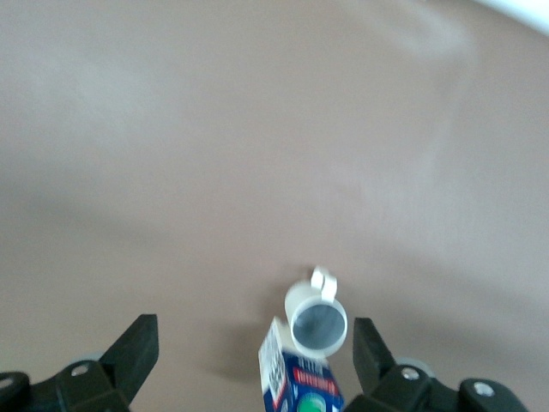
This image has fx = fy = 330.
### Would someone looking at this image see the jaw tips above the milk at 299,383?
Yes.

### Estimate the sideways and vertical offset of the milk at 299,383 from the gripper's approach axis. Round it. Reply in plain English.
Move the gripper 0.04 meters right and 0.18 meters down.

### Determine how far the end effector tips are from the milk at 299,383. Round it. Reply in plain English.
approx 0.30 meters

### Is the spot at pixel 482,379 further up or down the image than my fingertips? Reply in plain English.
The spot at pixel 482,379 is further down in the image.

